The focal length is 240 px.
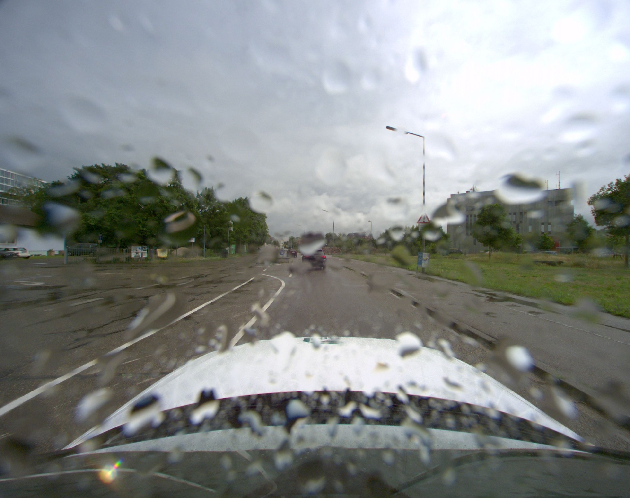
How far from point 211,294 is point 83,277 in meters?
10.5

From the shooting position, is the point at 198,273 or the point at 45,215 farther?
the point at 45,215

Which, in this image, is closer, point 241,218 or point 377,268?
point 377,268

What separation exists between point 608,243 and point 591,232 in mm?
11921

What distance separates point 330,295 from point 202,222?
27615 mm

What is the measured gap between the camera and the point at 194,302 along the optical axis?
6.98 meters

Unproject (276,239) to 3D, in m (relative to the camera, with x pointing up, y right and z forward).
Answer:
(0.84, -4.69, 26.06)

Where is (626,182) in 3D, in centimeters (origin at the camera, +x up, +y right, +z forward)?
(441, 2129, 1632)

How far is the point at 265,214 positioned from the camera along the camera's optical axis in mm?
59893

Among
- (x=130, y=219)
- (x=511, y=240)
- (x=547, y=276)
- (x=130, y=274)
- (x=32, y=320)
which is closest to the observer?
(x=32, y=320)

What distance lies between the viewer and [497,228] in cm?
2697

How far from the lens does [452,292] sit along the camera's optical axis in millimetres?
7784

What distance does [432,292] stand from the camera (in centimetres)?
786

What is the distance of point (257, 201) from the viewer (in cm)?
5710

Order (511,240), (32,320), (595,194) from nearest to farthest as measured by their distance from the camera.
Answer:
1. (32,320)
2. (595,194)
3. (511,240)

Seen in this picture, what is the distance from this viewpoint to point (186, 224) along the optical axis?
89.4 ft

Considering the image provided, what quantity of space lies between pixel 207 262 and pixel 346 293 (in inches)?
813

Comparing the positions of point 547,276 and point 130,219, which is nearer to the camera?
point 547,276

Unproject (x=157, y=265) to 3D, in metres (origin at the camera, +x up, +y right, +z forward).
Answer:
(-1.55, -13.83, 20.14)

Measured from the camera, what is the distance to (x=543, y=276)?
1208 cm

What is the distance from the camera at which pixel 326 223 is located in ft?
143

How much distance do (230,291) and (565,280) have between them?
14.3 meters

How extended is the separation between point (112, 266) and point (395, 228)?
73.8ft
